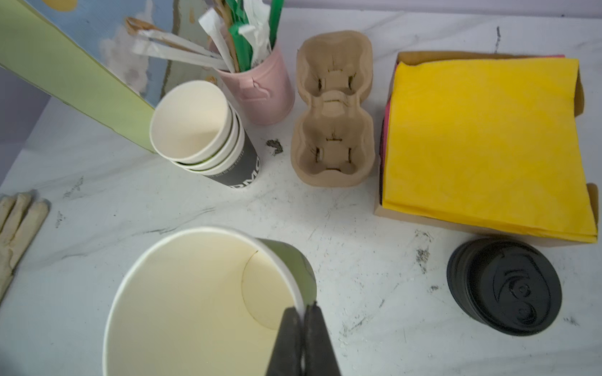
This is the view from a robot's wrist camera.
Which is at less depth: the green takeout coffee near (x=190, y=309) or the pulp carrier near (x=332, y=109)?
The green takeout coffee.

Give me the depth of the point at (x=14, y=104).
0.473 metres.

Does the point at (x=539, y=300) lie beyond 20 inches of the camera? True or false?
False.

